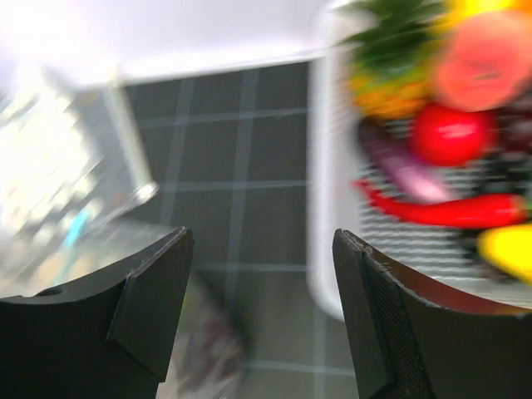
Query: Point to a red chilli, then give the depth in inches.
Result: (453,209), 12.2 inches
